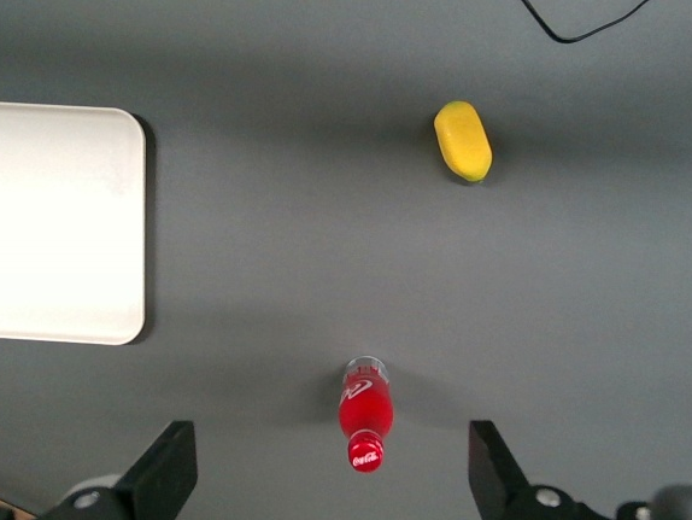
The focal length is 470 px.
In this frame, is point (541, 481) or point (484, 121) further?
point (541, 481)

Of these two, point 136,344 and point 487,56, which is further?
point 136,344

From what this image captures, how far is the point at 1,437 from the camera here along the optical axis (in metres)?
0.566

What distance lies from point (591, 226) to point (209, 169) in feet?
1.431

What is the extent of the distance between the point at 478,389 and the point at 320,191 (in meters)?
0.294

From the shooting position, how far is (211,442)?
1.826 feet

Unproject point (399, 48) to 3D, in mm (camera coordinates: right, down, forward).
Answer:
(59, -231, 509)

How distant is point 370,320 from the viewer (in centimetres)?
53.6

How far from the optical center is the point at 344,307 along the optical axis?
53.6 centimetres

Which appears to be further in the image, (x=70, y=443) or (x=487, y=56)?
(x=70, y=443)

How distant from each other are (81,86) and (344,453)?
0.517 meters

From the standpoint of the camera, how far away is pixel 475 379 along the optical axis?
53.8 centimetres

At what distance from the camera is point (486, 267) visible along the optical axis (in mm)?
526

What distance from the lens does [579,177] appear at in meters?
0.514

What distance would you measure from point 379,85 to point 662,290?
0.399 m

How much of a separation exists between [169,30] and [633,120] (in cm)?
52.2

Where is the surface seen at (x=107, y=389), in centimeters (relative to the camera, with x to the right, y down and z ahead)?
(-28.5, 15.5, 55.5)

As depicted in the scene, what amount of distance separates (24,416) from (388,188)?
20.28 inches

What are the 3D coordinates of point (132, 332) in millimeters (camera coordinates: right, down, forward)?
(-250, 85, 545)

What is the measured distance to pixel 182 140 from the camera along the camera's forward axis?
52.6cm

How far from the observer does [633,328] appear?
0.526 metres
